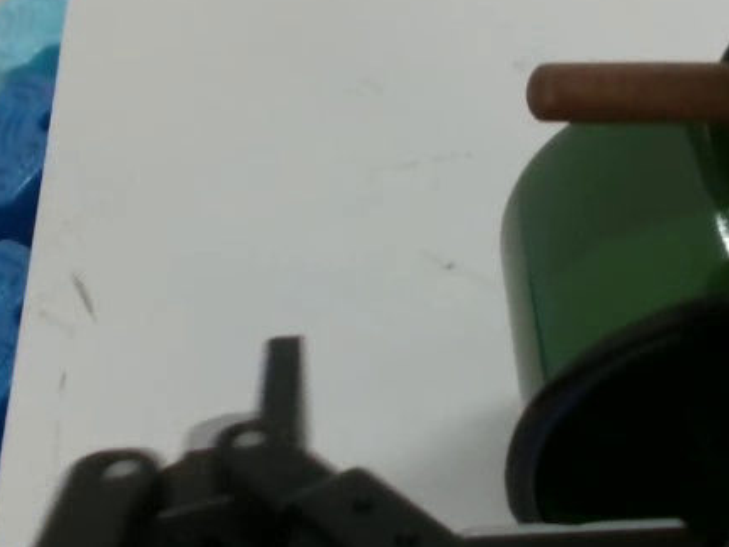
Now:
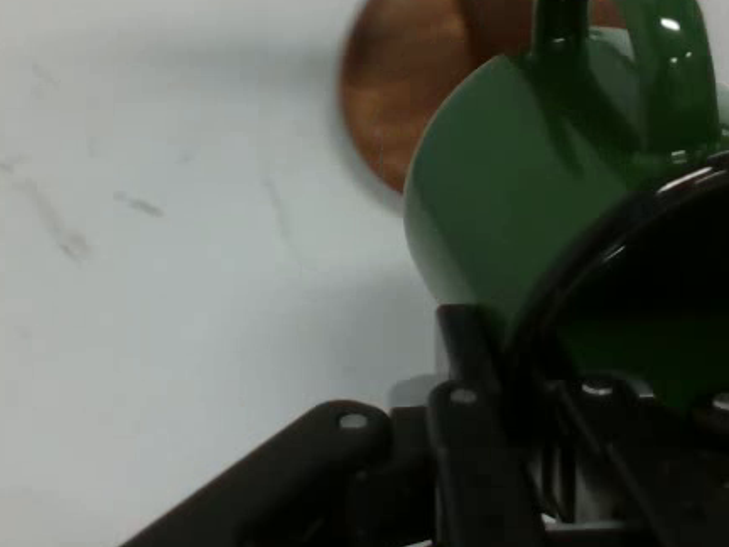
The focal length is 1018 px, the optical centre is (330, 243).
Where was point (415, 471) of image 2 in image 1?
moved
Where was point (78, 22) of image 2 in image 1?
[235, 397]
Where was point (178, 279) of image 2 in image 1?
out of view
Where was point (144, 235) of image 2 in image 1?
out of view
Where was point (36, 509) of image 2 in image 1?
out of view
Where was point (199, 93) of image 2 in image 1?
[420, 459]
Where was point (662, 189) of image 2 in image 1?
moved
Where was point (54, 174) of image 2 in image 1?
out of view
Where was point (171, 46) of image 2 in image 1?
[365, 403]
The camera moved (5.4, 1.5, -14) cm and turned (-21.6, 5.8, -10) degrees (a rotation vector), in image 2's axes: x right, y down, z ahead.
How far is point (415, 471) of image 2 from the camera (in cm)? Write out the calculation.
In image 1: it moved, so can't triangulate
Depth by eye ~ 13.9 cm
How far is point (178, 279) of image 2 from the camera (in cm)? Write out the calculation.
In image 1: out of view, so can't triangulate
Depth by eye ~ 44.1 cm
